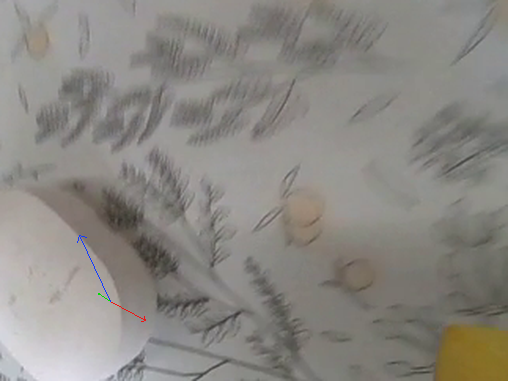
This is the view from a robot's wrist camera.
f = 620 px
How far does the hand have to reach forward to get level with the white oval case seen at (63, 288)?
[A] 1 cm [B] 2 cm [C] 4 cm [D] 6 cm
D
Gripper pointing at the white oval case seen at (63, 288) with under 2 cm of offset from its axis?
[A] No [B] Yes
A
